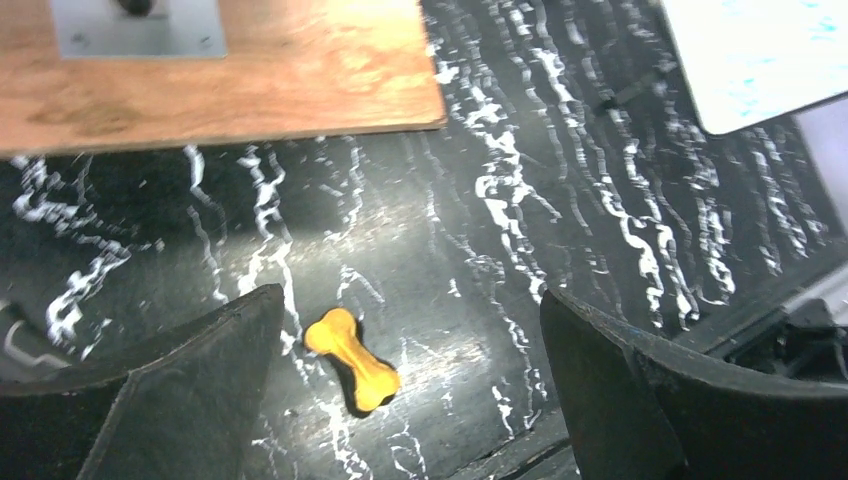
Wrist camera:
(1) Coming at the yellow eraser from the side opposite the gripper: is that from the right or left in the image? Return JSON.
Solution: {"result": "left"}
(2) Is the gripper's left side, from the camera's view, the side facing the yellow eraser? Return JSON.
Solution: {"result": "yes"}
